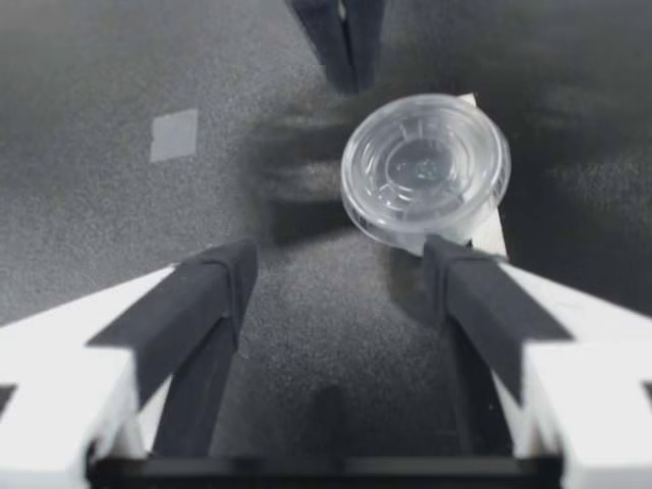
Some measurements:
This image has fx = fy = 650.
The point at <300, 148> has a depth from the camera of 9.0 inches.
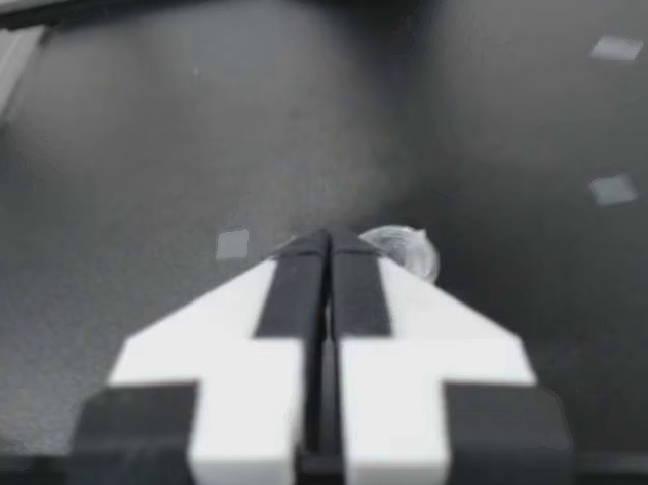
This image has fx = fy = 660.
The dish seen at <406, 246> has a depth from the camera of 13.7 inches.
